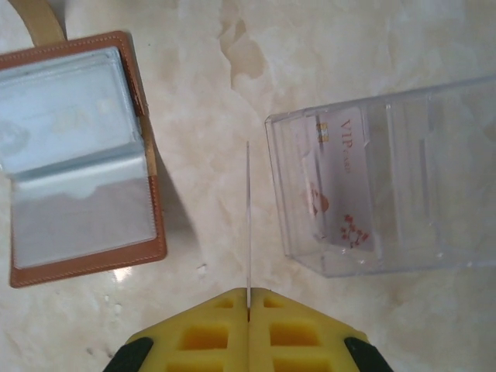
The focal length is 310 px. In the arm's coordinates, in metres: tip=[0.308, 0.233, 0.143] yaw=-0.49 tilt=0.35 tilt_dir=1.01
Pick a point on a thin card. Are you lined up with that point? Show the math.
Thin card: pixel (248, 217)
Spot straight below the gripper: (243, 218)
Gap right in the picture ≈ 0.003 m
Gap up in the picture ≈ 0.001 m
Picture right, in the arm's axes = (cos(yaw), sin(yaw)) = (cos(-0.49), sin(-0.49)) = (0.882, -0.471)
Picture up, in the arm's axes = (-sin(yaw), cos(yaw)) = (0.471, 0.882)
Move = gap right * picture right + gap up * picture up = 0.003 * (0.882, -0.471) + 0.001 * (0.471, 0.882) = (0.003, -0.001) m
New position = tip + move = (0.308, 0.233) + (0.003, -0.001) = (0.311, 0.232) m
Distance to move = sqrt(0.003^2 + (-0.001)^2) = 0.003 m
Lined up (within 0.02 m)? 0.003 < 0.02, so yes
